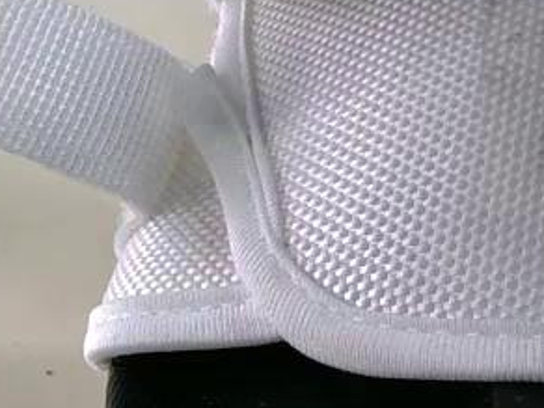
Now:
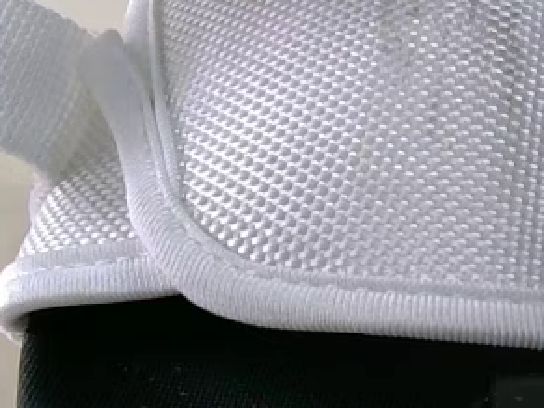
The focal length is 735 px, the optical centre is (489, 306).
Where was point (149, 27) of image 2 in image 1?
[241, 58]
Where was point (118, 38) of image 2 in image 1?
[211, 72]
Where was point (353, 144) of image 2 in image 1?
[458, 181]
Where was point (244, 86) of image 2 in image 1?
[343, 122]
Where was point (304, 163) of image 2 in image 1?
[408, 202]
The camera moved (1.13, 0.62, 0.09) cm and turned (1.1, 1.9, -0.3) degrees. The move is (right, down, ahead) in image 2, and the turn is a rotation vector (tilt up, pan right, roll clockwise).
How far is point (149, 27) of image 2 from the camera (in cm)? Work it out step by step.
Match in image 1: (241, 58)
Lens distortion: too large to triangulate
Depth ≈ 11.4 cm
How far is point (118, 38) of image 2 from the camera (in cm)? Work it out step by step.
Match in image 1: (211, 72)
Lens distortion: too large to triangulate
Depth ≈ 11.4 cm
